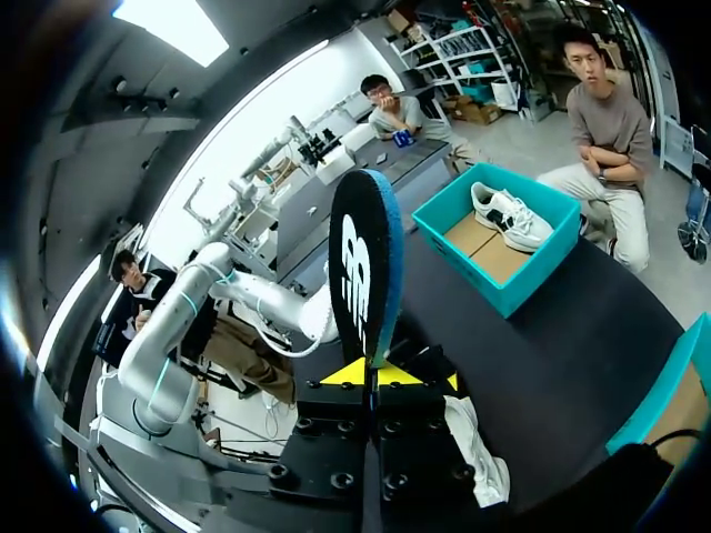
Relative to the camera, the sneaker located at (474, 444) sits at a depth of 1 ft.
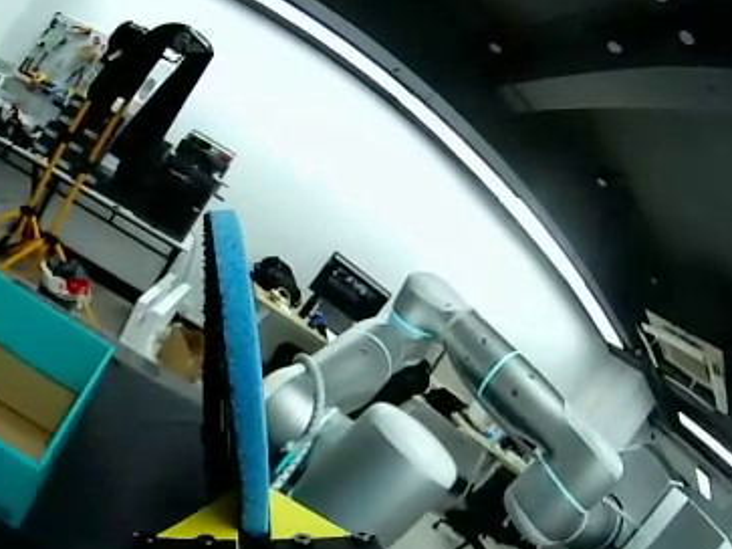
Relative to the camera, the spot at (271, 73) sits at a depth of 10 ft.
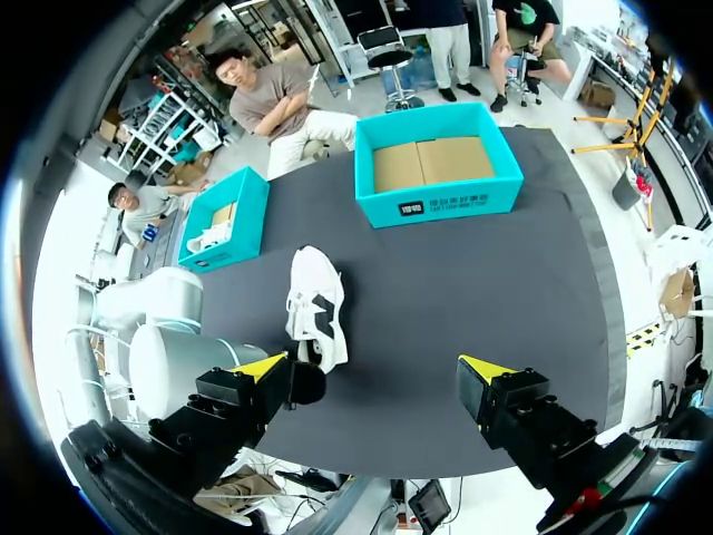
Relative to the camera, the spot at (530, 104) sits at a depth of 5 ft.
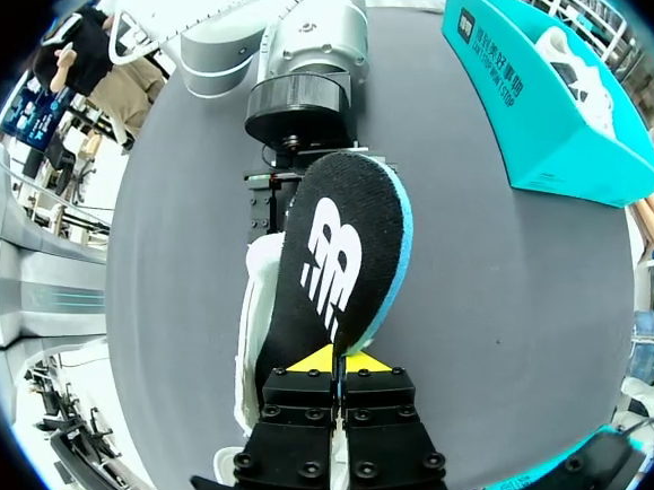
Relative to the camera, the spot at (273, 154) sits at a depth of 1 ft.
